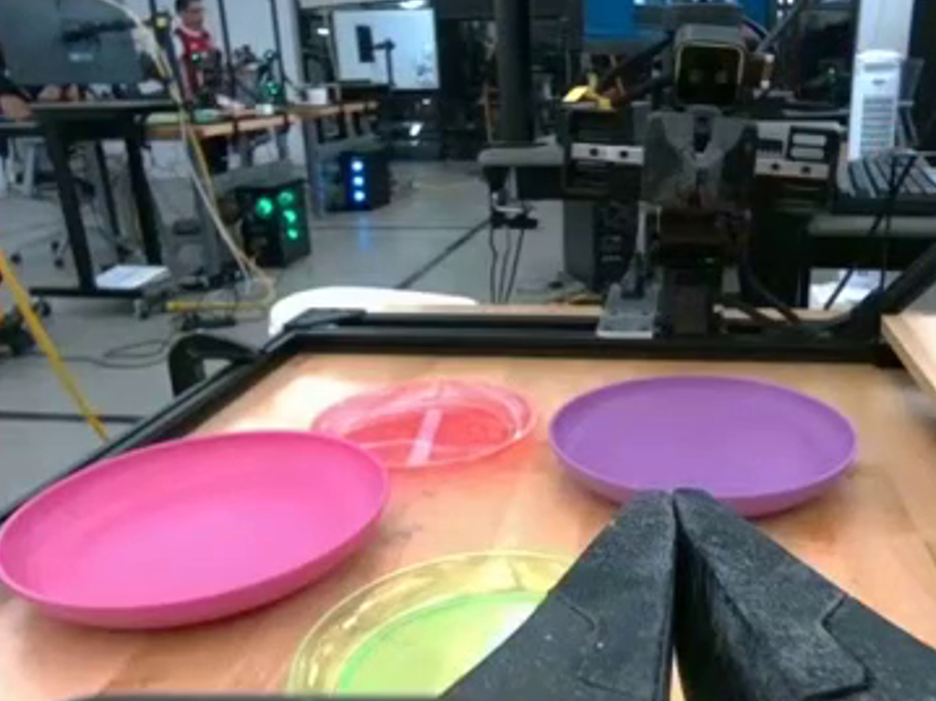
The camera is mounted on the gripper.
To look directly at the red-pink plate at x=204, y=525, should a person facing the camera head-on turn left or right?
right
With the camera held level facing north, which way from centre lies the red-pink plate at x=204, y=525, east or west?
west
